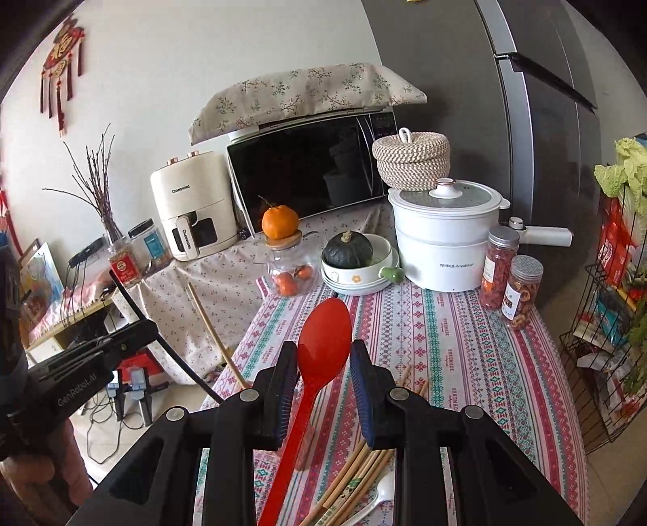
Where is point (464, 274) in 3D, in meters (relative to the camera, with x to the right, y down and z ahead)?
(0.254, -0.018, 0.406)

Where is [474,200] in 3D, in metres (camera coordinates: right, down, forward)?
(0.271, -0.154, 0.377)

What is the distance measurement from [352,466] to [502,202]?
1.554ft

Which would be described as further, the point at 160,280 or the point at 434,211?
the point at 160,280

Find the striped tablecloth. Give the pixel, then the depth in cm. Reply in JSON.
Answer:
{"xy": [465, 344], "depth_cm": 34.9}

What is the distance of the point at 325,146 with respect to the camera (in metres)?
0.55

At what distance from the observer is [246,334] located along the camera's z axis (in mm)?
483

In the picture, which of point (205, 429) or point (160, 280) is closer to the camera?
point (205, 429)

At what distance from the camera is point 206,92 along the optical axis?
0.61 metres

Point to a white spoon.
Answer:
(380, 498)

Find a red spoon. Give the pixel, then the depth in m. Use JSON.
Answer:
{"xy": [324, 336], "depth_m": 0.120}

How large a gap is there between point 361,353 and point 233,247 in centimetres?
65.1

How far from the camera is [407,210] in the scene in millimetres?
402

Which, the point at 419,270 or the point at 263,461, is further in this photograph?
the point at 419,270

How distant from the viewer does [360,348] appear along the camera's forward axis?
0.372 feet

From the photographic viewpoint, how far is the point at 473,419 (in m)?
0.06

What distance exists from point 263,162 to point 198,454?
23.29 inches

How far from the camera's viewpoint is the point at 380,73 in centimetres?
45.4

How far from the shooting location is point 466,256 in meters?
0.39

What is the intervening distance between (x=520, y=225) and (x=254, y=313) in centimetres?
76.9
